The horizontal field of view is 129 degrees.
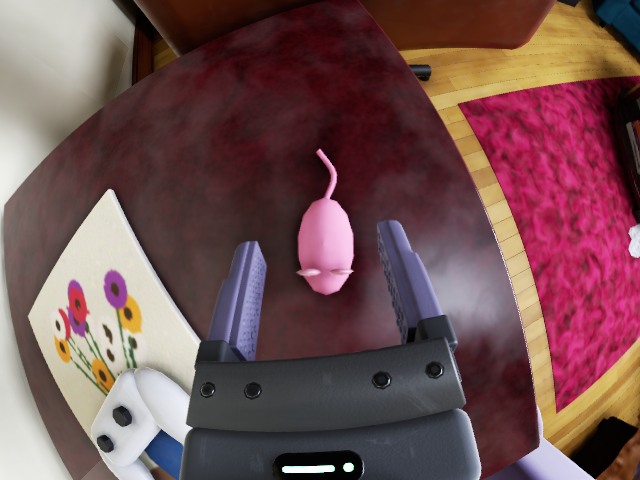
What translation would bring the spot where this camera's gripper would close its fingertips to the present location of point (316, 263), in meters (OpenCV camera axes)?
(-0.001, 0.011, 0.028)

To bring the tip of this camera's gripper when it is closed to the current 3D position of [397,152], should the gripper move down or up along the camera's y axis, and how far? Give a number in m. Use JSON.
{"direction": "up", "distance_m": 0.063}

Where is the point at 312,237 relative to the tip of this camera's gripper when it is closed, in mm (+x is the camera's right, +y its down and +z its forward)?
(-4, -4, 29)

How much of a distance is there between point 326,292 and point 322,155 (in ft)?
0.30

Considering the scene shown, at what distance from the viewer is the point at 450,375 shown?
56 millimetres

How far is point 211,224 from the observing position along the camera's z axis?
19.2 cm

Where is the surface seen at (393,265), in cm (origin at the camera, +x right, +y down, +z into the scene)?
(2.7, 0.9, 10.1)

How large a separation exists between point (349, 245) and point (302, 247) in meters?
0.03

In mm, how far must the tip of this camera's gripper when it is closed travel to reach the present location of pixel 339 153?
87

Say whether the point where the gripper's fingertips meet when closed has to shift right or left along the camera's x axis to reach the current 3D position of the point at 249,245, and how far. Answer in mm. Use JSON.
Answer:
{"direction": "left", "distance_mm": 31}

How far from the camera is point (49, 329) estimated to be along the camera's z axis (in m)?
0.19

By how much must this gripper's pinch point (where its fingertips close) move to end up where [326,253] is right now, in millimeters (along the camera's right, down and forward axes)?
(4, 5, 27)

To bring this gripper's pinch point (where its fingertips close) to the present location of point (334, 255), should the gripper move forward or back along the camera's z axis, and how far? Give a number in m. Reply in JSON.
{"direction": "forward", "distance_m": 0.027}

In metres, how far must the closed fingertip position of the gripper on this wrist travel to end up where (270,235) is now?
0.07

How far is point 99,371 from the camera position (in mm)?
180

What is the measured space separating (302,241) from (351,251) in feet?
0.10

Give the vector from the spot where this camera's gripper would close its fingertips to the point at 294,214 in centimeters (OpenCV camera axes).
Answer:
(-1.6, -1.9, 5.7)

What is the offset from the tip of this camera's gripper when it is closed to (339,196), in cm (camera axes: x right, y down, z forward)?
(1.3, -3.1, 5.6)

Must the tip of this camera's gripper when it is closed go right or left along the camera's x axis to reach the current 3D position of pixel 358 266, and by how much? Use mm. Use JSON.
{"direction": "right", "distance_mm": 25}

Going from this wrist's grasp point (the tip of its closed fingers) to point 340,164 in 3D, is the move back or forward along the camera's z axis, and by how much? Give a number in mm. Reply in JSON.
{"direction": "forward", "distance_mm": 58}
